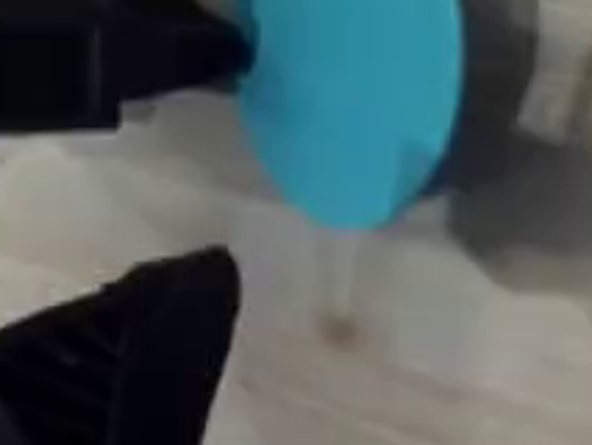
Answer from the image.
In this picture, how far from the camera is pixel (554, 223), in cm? 32.0 cm
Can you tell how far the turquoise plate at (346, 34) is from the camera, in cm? 33.3 cm
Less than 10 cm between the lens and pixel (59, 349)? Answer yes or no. No
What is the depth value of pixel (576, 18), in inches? 12.0 in
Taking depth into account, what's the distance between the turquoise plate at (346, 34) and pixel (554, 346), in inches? 4.8 in
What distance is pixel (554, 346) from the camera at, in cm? 32.7 cm
